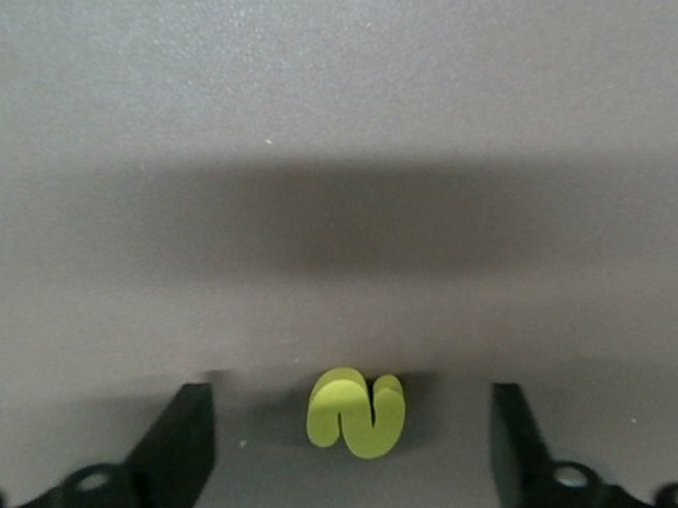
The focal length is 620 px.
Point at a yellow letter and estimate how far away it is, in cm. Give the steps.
Pixel: (341, 405)
Edges: (308, 405), (403, 421)
Size in pixels = √((403 - 308)² + (421 - 405)²) = 96 px
True size ≈ 2.4 cm
Depth = focal length × true size / size in pixels = 620 × 2.4 / 96 = 15.5 cm
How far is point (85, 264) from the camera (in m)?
0.15
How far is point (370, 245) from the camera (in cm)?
15.9
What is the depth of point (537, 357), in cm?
16.7
